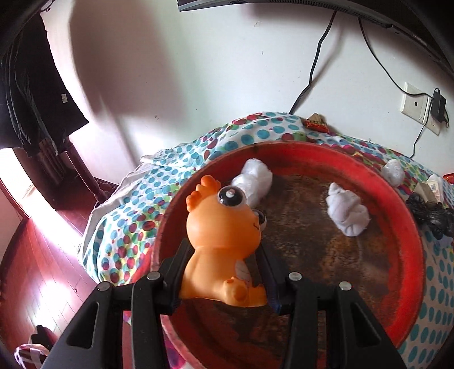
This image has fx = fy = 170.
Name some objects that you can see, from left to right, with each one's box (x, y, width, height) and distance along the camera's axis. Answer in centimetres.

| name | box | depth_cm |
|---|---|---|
| polka dot tablecloth | [79, 112, 375, 257] | 33.2 |
| white plastic bag | [231, 158, 42, 50] | 20.0 |
| red snack wrapper | [303, 119, 27, 15] | 34.1 |
| white cloth bundle | [326, 183, 44, 54] | 16.5 |

